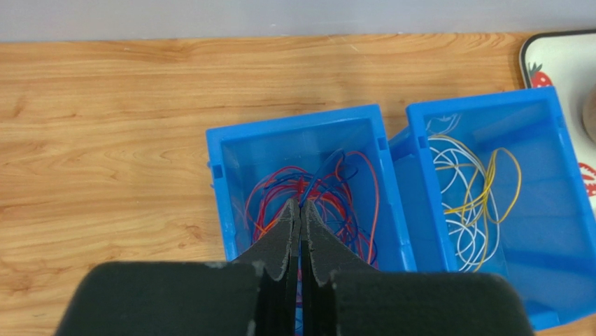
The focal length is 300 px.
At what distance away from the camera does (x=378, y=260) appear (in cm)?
30.0

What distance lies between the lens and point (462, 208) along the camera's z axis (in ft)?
1.20

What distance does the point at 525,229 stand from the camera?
33.1cm

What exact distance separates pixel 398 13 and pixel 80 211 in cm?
43.6

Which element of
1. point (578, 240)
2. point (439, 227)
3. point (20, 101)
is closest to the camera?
point (439, 227)

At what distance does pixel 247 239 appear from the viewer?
30.3cm

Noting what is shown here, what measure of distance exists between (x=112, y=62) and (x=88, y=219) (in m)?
0.19

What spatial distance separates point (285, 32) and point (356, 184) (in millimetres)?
214

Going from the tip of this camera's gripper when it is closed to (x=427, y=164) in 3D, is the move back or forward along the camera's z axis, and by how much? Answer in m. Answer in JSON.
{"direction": "forward", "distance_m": 0.115}

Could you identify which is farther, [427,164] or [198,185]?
[198,185]

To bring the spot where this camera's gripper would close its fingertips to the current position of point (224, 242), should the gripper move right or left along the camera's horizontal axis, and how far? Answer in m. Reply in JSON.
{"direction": "left", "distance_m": 0.060}

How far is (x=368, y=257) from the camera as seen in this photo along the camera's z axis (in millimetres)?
303

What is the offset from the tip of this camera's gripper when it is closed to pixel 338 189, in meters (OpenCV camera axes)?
(0.043, 0.004, 0.209)

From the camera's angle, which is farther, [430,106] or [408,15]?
[408,15]

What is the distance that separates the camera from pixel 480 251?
1.193 feet

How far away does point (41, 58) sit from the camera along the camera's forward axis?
35.4 centimetres

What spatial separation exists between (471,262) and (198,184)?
1.112 ft

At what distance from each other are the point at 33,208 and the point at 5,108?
0.12 meters

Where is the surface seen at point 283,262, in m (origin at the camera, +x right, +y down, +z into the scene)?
(-0.005, 0.023, 0.076)

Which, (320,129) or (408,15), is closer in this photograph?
(320,129)

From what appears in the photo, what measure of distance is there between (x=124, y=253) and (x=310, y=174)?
0.22 metres

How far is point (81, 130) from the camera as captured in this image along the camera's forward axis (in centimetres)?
34.6

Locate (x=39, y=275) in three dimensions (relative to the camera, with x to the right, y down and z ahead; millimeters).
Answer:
(-280, 111, 318)

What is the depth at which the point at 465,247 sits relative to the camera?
1.190 ft

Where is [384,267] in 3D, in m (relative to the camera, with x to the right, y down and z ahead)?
(0.078, 0.093, 0.290)

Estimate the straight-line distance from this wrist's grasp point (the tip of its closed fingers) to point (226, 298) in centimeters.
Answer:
11.9

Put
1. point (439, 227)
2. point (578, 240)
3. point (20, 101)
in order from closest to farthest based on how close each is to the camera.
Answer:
1. point (439, 227)
2. point (578, 240)
3. point (20, 101)
